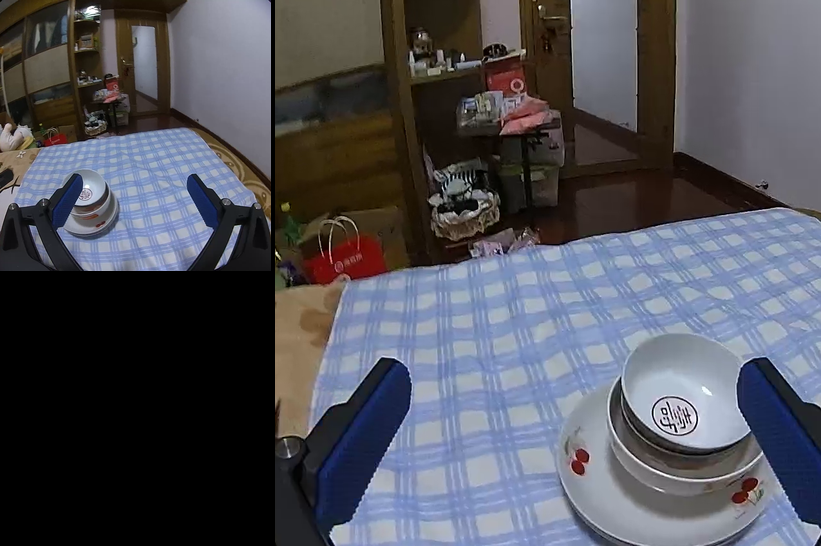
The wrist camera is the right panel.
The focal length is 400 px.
### Does the wardrobe near column 291, row 55 fall at a range of less than 200 cm from the camera? Yes or no?
yes

### Could you estimate how far the door near column 600, row 22 is from the camera?
It's roughly 187 cm from the lens.

### Distance of the spot at column 355, row 131 from the lens?
Roughly 132 cm.

